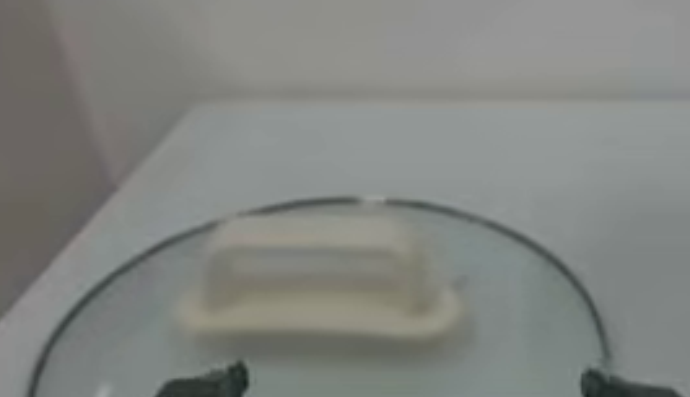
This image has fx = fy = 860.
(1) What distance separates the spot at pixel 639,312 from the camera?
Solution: That's 43.0 centimeters.
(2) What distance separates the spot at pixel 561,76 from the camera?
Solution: That's 67.4 centimeters.
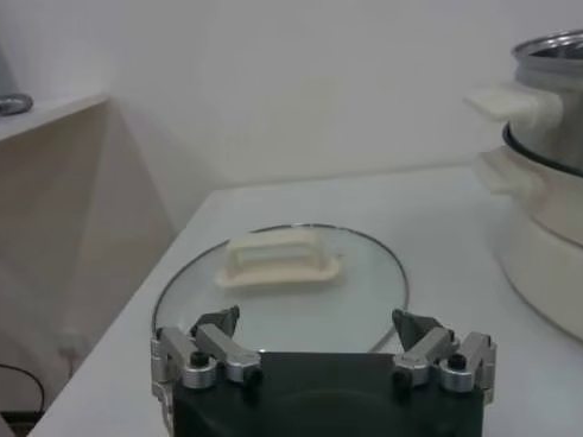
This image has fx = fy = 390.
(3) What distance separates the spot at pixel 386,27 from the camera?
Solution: That's 60.3 centimeters.
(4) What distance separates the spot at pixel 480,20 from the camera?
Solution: That's 57.9 centimeters.
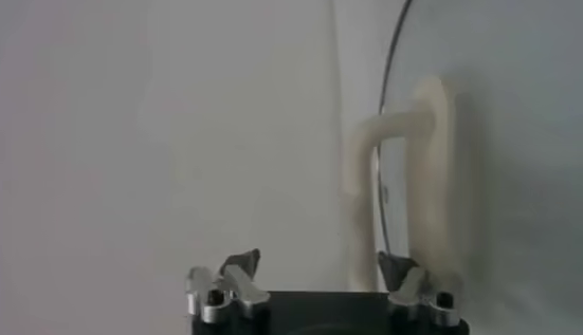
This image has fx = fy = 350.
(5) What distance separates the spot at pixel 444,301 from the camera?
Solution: That's 14.9 centimeters.
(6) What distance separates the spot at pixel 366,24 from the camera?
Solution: That's 30.6 centimeters.
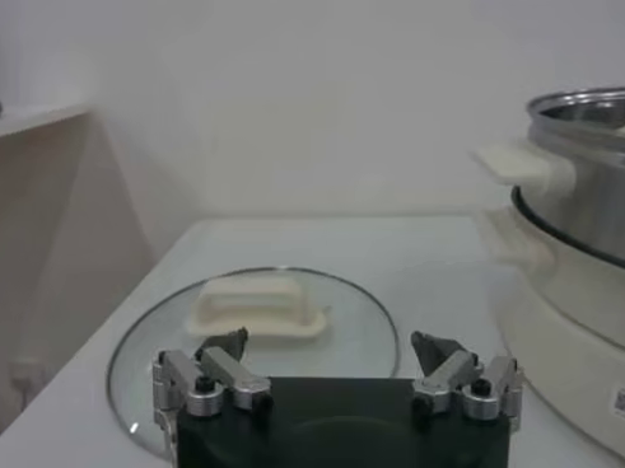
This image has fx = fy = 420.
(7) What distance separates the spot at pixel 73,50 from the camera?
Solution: That's 65.5 centimeters.
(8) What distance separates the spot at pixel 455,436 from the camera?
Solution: That's 13.2 centimeters.
